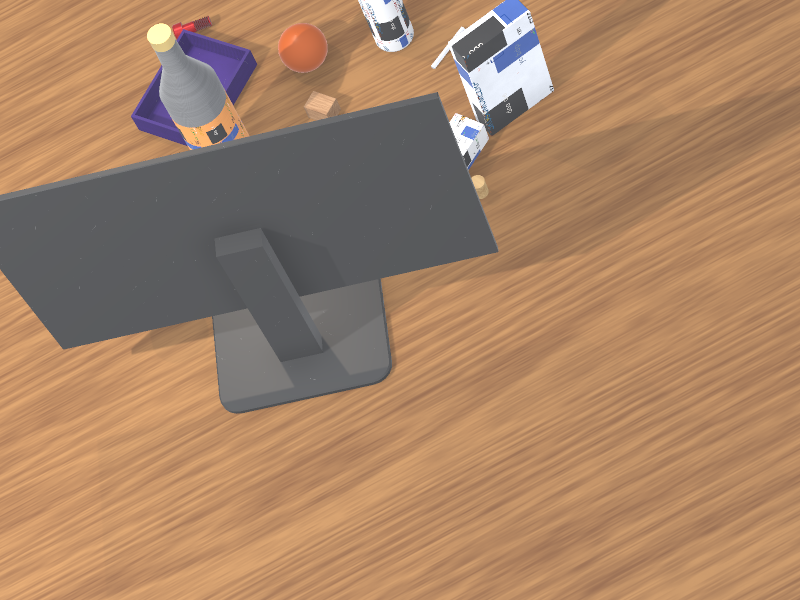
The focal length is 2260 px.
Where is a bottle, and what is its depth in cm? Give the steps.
Position in the image: (193, 94)
Edges: (162, 101), (215, 73)
Span in pixels = sqrt((215 - 162)^2 + (101 - 73)^2) = 60 px
Actual span ≈ 7.4 cm
Depth = focal length * actual span / span in pixels = 2260 * 7.4 / 60 = 278.7 cm
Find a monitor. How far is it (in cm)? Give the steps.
Position in the image: (254, 246)
Edges: (43, 323), (486, 219)
Span in pixels = sqrt((486 - 43)^2 + (323 - 219)^2) = 455 px
Actual span ≈ 54.7 cm
Depth = focal length * actual span / span in pixels = 2260 * 54.7 / 455 = 271.7 cm
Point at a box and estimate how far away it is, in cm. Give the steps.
Position in the image: (501, 65)
Edges: (462, 81), (541, 52)
Span in pixels = sqrt((541 - 462)^2 + (81 - 52)^2) = 84 px
Actual span ≈ 11.0 cm
Depth = focal length * actual span / span in pixels = 2260 * 11.0 / 84 = 296.0 cm
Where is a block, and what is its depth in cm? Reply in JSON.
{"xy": [321, 106], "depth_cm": 295.4}
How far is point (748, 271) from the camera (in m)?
2.73
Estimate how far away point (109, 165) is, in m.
3.02
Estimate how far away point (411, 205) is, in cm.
258.1
